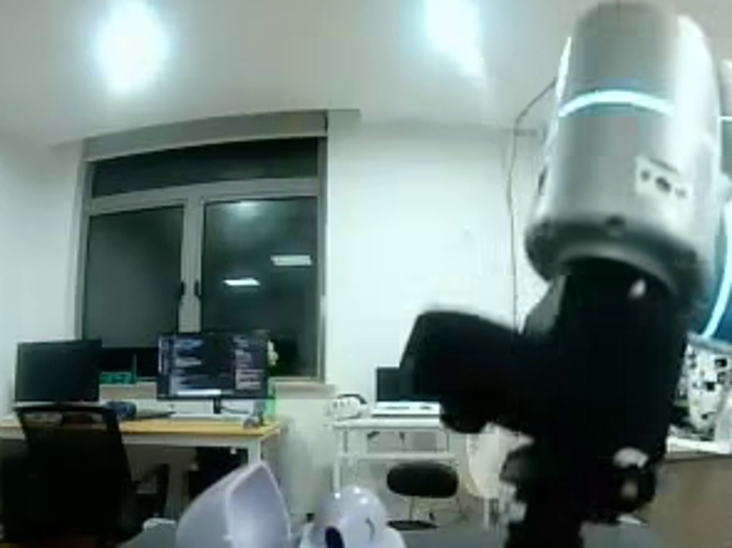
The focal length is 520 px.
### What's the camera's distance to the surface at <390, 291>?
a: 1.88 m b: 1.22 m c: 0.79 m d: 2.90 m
d

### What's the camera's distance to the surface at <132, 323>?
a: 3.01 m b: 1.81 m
a

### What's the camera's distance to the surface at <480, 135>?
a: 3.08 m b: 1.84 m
a

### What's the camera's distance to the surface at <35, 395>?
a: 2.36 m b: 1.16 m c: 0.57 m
a

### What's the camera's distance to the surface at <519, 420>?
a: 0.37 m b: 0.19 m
b

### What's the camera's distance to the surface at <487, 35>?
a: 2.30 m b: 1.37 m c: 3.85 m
a

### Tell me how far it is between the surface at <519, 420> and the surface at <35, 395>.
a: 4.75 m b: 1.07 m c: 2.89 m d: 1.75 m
c

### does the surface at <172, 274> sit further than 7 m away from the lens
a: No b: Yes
a

